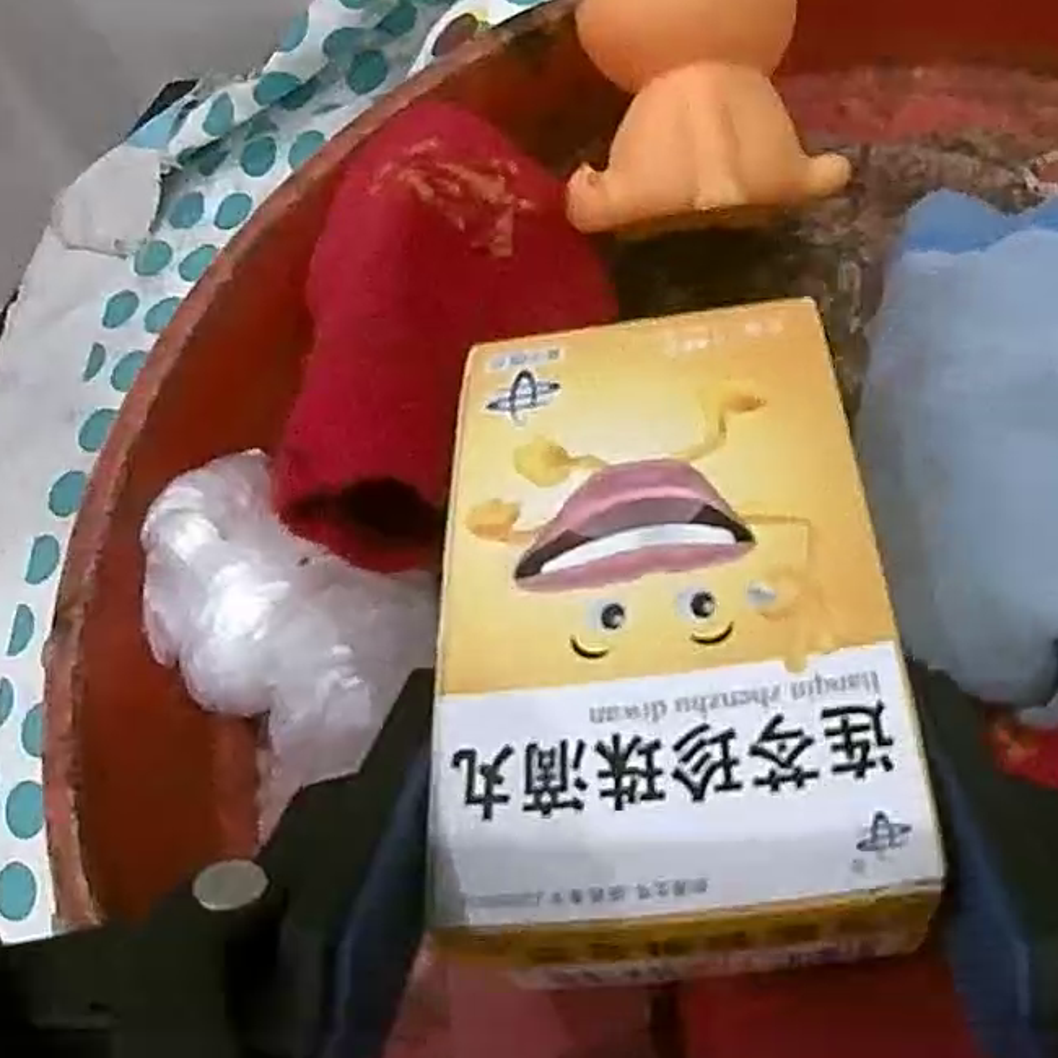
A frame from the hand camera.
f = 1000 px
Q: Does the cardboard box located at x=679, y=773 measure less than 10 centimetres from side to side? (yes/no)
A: yes
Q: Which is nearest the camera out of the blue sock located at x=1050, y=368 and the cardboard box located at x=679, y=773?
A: cardboard box
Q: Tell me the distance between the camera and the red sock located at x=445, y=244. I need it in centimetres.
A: 16.7
